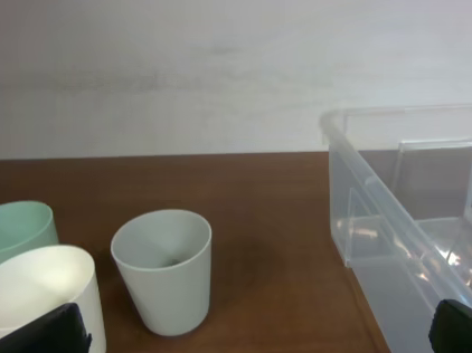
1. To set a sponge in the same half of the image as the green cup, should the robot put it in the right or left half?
Left
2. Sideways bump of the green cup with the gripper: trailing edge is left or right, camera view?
Right
